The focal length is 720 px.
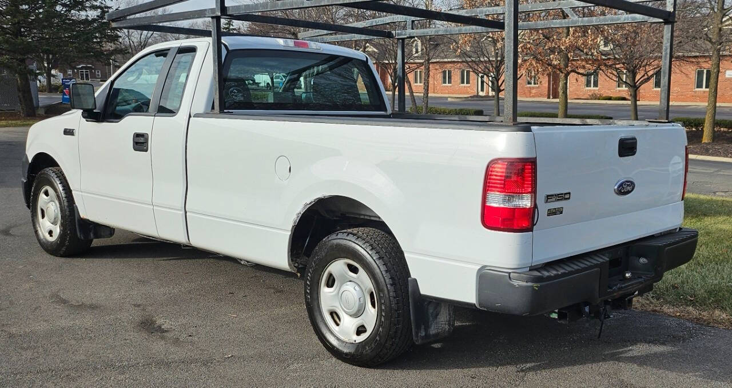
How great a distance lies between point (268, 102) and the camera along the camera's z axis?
18.6 feet

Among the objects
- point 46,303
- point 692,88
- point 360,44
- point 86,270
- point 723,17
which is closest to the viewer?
point 46,303

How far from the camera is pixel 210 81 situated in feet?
17.3

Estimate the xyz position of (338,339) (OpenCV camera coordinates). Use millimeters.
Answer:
(-162, 863, 4262)

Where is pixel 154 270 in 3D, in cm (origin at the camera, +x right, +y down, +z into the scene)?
(-187, 67, 630)

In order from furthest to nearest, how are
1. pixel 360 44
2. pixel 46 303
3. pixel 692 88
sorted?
pixel 692 88 > pixel 360 44 > pixel 46 303

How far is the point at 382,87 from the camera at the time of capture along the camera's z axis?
21.4 feet

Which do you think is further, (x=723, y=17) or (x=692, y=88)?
(x=692, y=88)

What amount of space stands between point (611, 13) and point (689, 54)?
316 inches

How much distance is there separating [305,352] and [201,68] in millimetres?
2279

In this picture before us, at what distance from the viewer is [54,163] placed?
685 centimetres

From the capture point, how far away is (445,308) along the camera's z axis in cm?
400

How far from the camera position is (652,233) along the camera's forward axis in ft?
14.2

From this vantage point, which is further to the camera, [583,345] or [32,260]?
[32,260]

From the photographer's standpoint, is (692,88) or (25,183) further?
(692,88)

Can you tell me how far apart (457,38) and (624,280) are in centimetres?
2277

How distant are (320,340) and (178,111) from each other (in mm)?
2090

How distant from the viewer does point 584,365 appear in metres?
4.24

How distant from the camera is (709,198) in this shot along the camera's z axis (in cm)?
1027

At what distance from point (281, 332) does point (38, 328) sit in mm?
1620

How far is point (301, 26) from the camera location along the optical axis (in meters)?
6.13

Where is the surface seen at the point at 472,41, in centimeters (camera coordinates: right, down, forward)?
(331, -475, 2231)

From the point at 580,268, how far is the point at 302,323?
2056 mm
